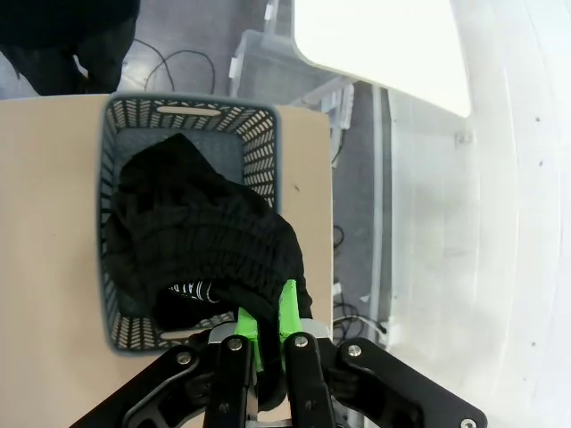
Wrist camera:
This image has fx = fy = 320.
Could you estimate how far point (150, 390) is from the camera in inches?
3.2 inches
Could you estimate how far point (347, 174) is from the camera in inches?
66.5 inches
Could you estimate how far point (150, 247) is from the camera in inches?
5.1 inches
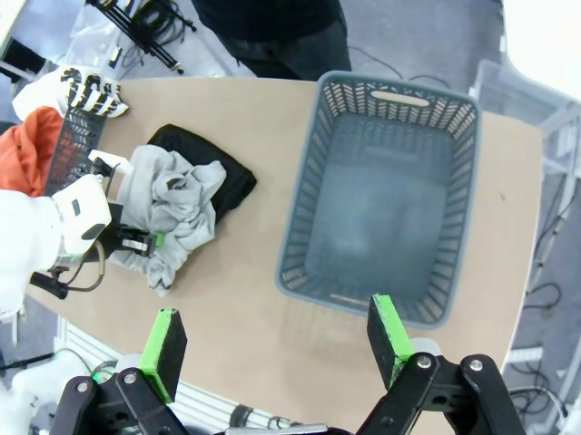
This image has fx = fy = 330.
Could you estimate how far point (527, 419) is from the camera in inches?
43.9 inches
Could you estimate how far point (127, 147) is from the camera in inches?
25.0 inches
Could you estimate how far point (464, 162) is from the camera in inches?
16.1 inches
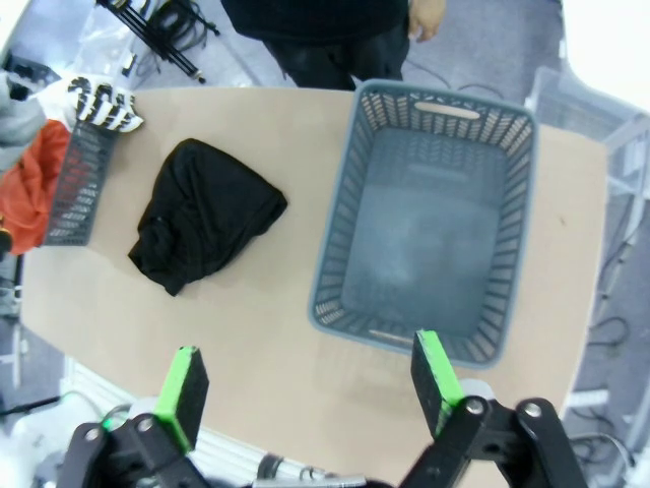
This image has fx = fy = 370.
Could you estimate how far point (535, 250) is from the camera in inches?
18.3 inches
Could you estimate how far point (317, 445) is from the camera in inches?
20.9 inches
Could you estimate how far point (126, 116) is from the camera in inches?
23.2 inches
